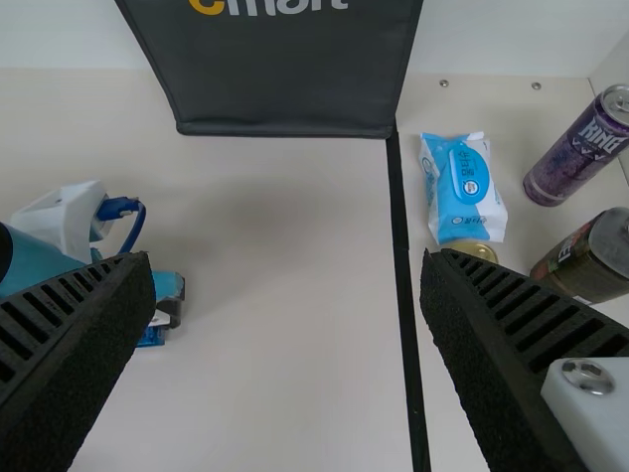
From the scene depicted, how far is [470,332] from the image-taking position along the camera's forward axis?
8.1 cm

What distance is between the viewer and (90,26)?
53.0cm

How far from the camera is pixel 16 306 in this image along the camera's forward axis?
0.080 metres

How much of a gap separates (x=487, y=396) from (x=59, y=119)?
65.1 cm

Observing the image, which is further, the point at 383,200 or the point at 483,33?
the point at 483,33

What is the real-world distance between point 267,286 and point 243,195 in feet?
0.418

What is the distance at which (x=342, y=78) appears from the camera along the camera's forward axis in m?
0.456

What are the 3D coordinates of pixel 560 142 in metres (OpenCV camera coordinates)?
(0.276, -0.105, 0.432)

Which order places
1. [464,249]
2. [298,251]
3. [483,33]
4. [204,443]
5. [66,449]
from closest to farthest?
[66,449] → [204,443] → [464,249] → [298,251] → [483,33]

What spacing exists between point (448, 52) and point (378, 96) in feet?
0.562

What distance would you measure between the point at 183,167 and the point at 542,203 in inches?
18.49

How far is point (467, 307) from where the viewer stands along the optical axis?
0.281ft

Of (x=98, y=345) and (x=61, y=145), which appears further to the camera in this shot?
(x=61, y=145)

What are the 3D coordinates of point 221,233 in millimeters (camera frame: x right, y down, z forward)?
(-114, -4, 480)

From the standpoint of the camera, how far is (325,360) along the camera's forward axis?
1.371 ft

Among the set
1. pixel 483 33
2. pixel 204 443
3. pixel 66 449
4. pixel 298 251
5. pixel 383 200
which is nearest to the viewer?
pixel 66 449

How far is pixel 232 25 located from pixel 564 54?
48.6 centimetres

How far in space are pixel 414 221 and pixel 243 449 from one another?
32.0 centimetres

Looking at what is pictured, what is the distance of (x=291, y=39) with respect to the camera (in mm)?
405

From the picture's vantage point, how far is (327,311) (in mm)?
440

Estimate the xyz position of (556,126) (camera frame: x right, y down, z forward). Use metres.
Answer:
(0.352, -0.159, 0.559)

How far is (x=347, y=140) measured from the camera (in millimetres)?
541

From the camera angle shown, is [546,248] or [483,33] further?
[483,33]
